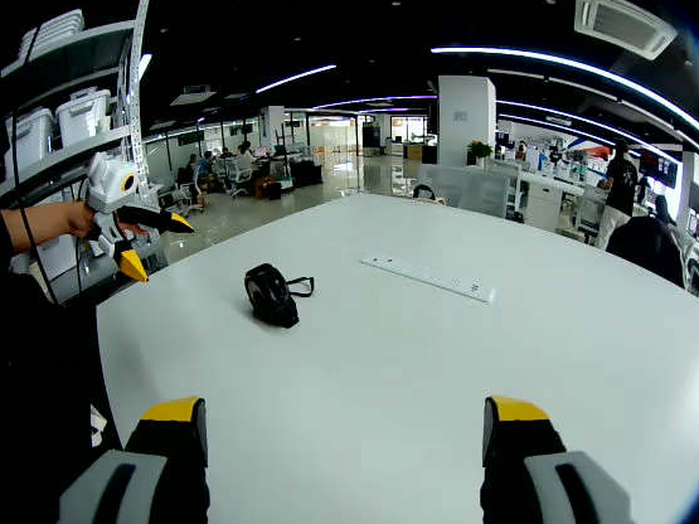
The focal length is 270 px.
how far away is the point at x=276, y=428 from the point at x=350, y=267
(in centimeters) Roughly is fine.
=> The distance separating the point at x=350, y=267 and the point at x=276, y=428 is roughly 39 cm.
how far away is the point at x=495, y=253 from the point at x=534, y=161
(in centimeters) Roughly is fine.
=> The distance separating the point at x=534, y=161 and the point at x=495, y=253 is roughly 502 cm.
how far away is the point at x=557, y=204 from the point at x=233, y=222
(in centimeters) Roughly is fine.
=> The distance separating the point at x=233, y=222 and the point at x=557, y=204 is roughly 416 cm.
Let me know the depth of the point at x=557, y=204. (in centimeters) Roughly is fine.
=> The point at x=557, y=204 lies at roughly 229 cm from the camera.
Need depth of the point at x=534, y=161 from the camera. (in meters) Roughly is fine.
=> From the lens, the point at x=534, y=161 is about 3.98 m away.
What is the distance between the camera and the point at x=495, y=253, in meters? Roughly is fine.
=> The camera is separated from the point at x=495, y=253 by 0.63 m.
